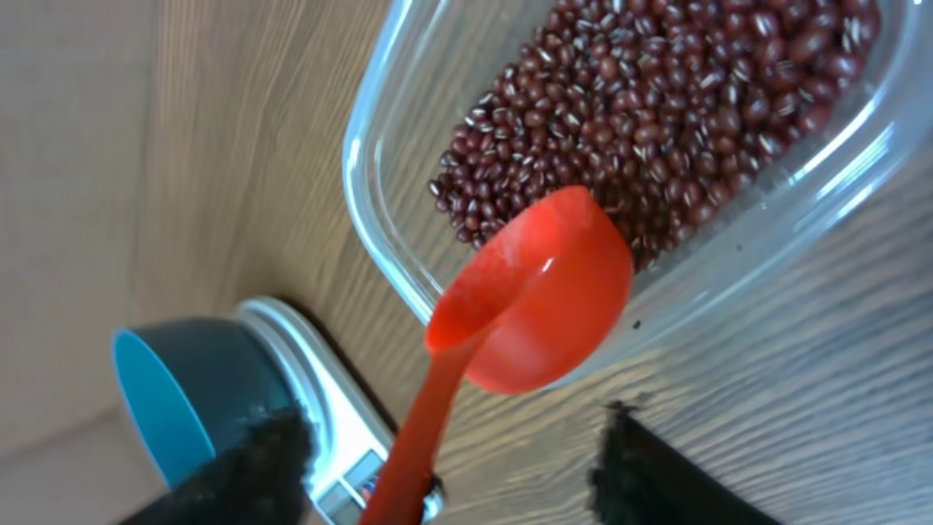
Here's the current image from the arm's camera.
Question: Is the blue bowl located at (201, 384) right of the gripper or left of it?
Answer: left

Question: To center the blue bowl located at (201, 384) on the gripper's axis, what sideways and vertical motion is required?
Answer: left 15.8 centimeters, down 11.5 centimeters

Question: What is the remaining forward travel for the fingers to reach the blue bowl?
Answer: approx. 15.4 centimeters

